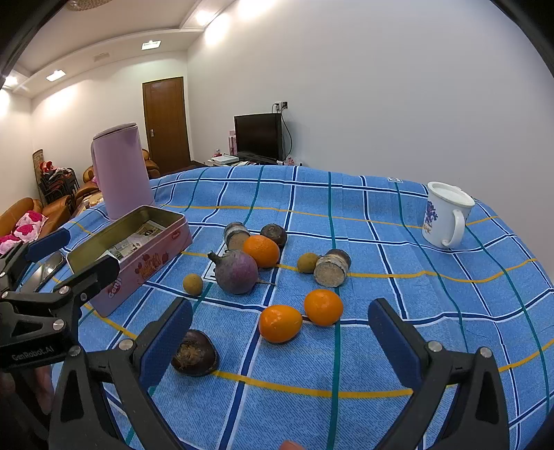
**Question:** For this image, determine the depth of point (288, 403). Give it in cm. No need to be exact.
**Answer:** about 13 centimetres

**Question:** For this image, determine the depth of point (380, 134). Give it in cm. No need to be exact.
**Answer:** about 116 centimetres

**Question:** For this image, determine the depth of point (179, 322). Give it in cm. No need to be exact.
**Answer:** about 9 centimetres

**Question:** For this image, determine the depth of point (151, 114). Give it in cm. No need to be exact.
**Answer:** about 310 centimetres

